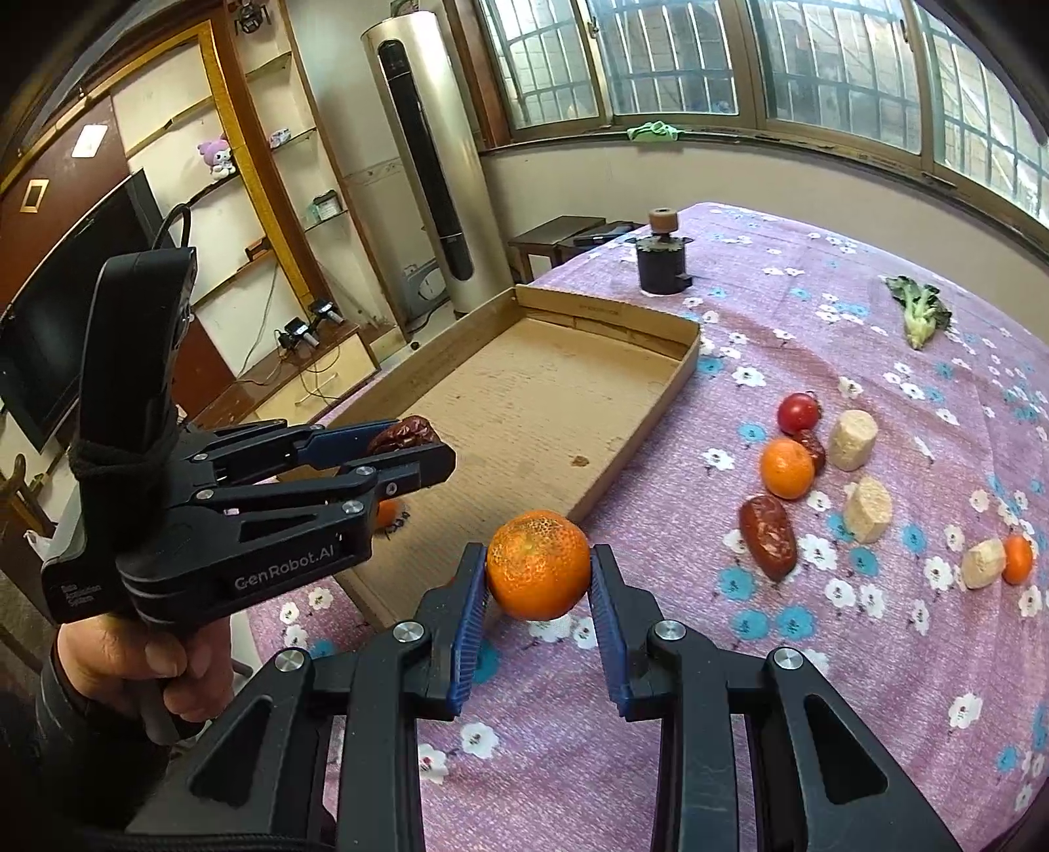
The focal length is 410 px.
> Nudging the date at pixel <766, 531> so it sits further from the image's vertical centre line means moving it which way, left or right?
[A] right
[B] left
A
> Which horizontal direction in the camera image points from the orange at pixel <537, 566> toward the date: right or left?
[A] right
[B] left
A
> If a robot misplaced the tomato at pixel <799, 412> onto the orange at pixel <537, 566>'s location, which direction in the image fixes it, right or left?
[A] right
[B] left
A
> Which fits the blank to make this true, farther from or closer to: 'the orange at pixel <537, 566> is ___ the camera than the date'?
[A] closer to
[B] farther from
A
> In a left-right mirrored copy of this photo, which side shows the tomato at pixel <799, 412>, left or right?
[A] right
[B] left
B
